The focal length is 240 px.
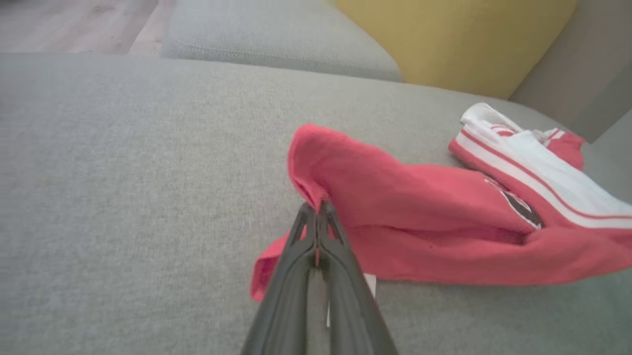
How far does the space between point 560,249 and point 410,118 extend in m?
0.204

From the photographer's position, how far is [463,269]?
0.140 meters

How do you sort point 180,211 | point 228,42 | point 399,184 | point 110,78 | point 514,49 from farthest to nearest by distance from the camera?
point 514,49, point 228,42, point 110,78, point 180,211, point 399,184

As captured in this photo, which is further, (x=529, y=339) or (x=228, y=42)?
(x=228, y=42)

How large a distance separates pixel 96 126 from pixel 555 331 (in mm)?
370

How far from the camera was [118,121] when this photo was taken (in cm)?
18.9

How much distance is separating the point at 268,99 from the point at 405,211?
0.639ft

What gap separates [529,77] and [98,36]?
5.674 feet

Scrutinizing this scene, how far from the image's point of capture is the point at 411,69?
2.088 feet

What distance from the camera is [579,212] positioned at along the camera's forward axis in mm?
178

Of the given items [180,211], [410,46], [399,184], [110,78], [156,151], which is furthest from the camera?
[410,46]

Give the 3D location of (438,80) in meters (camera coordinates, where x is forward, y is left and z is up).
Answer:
(0.587, -0.302, 0.267)

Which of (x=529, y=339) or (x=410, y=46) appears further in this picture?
(x=410, y=46)

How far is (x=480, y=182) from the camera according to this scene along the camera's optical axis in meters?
0.166

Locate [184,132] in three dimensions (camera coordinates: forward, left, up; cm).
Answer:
(19.4, 10.7, 4.5)

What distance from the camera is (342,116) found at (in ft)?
0.859

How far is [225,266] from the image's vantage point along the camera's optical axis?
133 millimetres

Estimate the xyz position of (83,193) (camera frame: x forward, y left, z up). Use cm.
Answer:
(14.2, 14.2, -0.3)

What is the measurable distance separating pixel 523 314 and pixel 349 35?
654 millimetres

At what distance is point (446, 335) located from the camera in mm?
139

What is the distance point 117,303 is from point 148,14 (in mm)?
1933

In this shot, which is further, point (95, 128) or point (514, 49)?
point (514, 49)

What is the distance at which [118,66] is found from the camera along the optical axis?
25.3 cm
